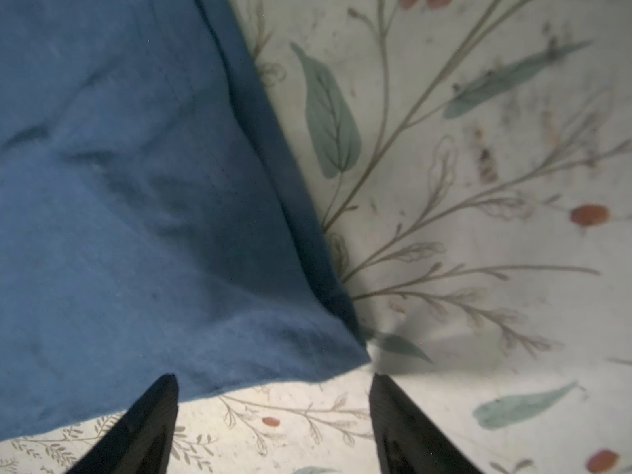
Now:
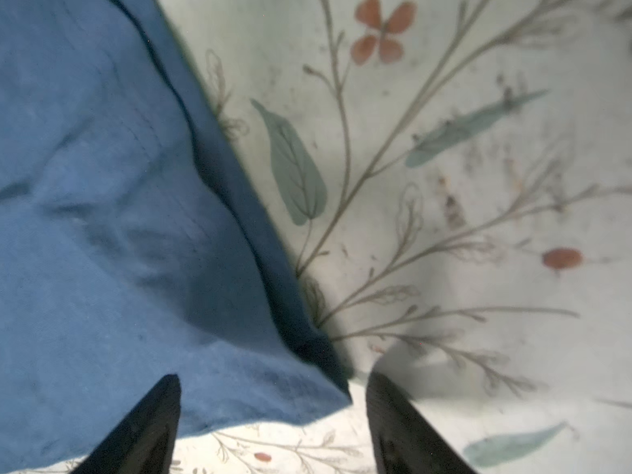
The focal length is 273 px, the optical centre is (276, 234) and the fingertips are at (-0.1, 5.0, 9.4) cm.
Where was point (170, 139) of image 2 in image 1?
[203, 82]
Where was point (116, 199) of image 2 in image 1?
[140, 146]
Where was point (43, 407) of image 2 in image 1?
[43, 371]
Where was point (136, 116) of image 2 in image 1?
[169, 55]
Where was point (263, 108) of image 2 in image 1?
[302, 52]
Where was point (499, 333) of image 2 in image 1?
[520, 291]
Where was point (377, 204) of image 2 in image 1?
[410, 156]
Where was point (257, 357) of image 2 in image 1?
[276, 315]
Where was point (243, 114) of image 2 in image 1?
[281, 58]
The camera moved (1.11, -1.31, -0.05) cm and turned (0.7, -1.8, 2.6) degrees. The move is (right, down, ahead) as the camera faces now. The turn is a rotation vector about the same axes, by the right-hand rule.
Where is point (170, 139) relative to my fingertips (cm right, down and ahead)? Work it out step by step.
Match in image 1: (203, 82)
Lens distortion: small
Corrected for the turn = (203, 82) rotated by (-0.7, 1.8, -2.6) degrees = (206, 91)
Shift in y = 91 - 139 = -48 px
Pixels from centre = 91 - 234 = -143 px
Depth = (focal length · move down - pixels from centre · move ahead) / shift = (273 · (-1.31) - (-143) · (-0.05)) / (-48) = (-357.63 - 7.15) / (-48) = -364.78 / (-48) = 7.6 cm
Right of the camera ≈ -2.9 cm
Down from the camera ≈ -2.5 cm
From the fingertips = (right, down, depth) - fingertips = (-2.9, -2.5, 7.6) - (-0.1, 5.0, 9.4) = (-2.8, -7.5, -1.8) cm
Between the fingers? no
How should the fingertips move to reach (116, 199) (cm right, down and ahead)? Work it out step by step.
Match in image 1: (140, 146)
Lens distortion: small
Corrected for the turn = (140, 146) rotated by (-0.7, 1.8, -2.6) degrees = (147, 157)
Shift in y = 157 - 199 = -42 px
Pixels from centre = 157 - 234 = -77 px
Depth = (focal length · move down - pixels from centre · move ahead) / shift = (273 · (-1.31) - (-77) · (-0.05)) / (-42) = (-357.63 - 3.85) / (-42) = -361.48 / (-42) = 8.6 cm
Right of the camera = (x - centre x) · depth / focal length = (116 - 276) · 8.6 / 273 = -5.0 cm
Down from the camera = (y - centre y) · depth / focal length = (199 - 234) · 8.6 / 273 = -1.1 cm
From the fingertips = (right, down, depth) - fingertips = (-5.0, -1.1, 8.6) - (-0.1, 5.0, 9.4) = (-4.9, -6.1, -0.8) cm
Between the fingers? no
